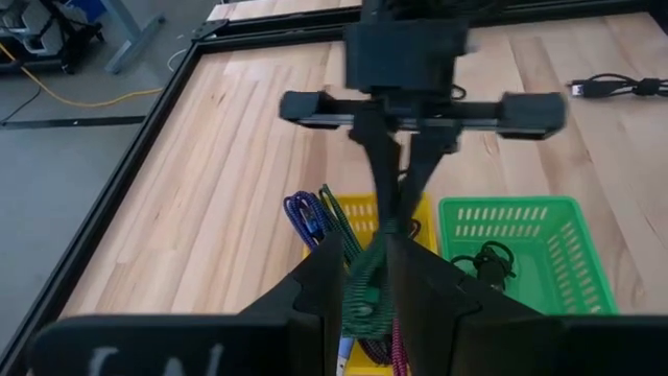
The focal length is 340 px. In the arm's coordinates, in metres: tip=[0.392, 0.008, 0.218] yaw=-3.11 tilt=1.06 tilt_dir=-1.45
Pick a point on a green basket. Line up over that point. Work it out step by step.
Green basket: at (537, 225)
Where the gripper would land: below the image
Offset right in the image ~ 0.144 m
Offset up in the image ~ 0.119 m
Image right, in the arm's axes = (cos(yaw), sin(yaw)) = (cos(-3.11), sin(-3.11)) = (-1.000, -0.032)
Image up, in the arm's axes = (-sin(yaw), cos(yaw)) = (0.032, -1.000)
Move = offset right * image right + offset up * image up = 0.144 * (-1.000, -0.032) + 0.119 * (0.032, -1.000) = (-0.140, -0.124) m
New position = tip + move = (0.392, 0.008) + (-0.140, -0.124) = (0.252, -0.116) m
Distance to move = sqrt((-0.140)**2 + (-0.124)**2) = 0.187 m
Lined up to begin with (within 0.02 m)? 0.187 >= 0.02, so no
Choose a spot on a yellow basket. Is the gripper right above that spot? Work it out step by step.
Yellow basket: at (358, 204)
Where the gripper would land: below the image
Offset right in the image ~ -0.016 m
Offset up in the image ~ 0.144 m
Image right, in the arm's axes = (cos(yaw), sin(yaw)) = (cos(-3.11), sin(-3.11)) = (-1.000, -0.032)
Image up, in the arm's axes = (-sin(yaw), cos(yaw)) = (0.032, -1.000)
Move = offset right * image right + offset up * image up = -0.016 * (-1.000, -0.032) + 0.144 * (0.032, -1.000) = (0.021, -0.143) m
New position = tip + move = (0.392, 0.008) + (0.021, -0.143) = (0.413, -0.135) m
Distance to move = sqrt(0.021**2 + (-0.143)**2) = 0.145 m
Lined up (within 0.02 m)? 0.145 >= 0.02, so no
